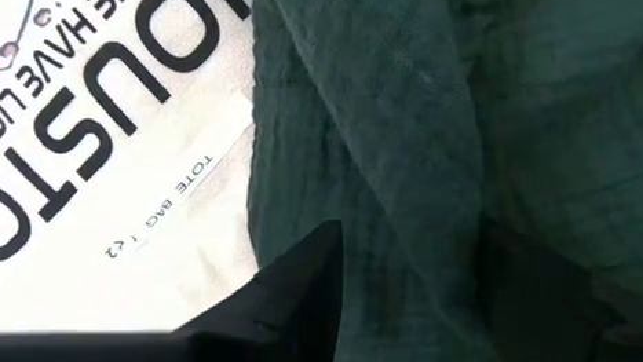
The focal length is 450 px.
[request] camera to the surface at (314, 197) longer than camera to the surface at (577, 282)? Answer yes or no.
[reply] Yes
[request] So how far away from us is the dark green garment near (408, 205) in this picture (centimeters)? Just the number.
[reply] 10.6
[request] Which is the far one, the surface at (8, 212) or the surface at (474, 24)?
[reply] surface at (8, 212)
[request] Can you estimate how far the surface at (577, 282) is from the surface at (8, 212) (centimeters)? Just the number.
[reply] 20.0
